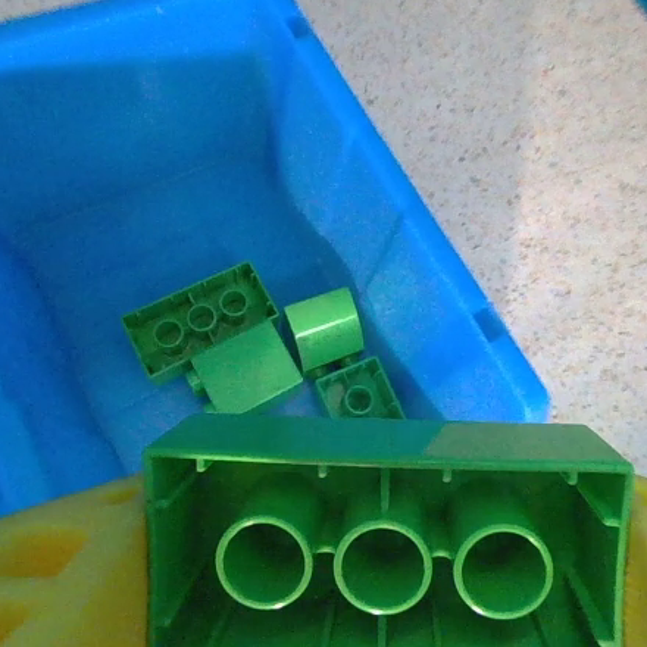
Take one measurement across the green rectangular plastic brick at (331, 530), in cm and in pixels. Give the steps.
Actual size: about 6.2 cm
Edges: (149, 530), (625, 530)
Size in pixels = 625 - 149 = 476 px
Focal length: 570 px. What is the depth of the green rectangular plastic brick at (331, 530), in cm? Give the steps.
Depth = focal length * actual size / size in pixels = 570 * 6.2 / 476 = 7.4 cm
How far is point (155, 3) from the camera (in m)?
0.218
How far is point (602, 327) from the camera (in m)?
0.329
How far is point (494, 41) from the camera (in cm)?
39.1
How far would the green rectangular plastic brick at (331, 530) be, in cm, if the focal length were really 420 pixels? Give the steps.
Depth = focal length * actual size / size in pixels = 420 * 6.2 / 476 = 5.5 cm
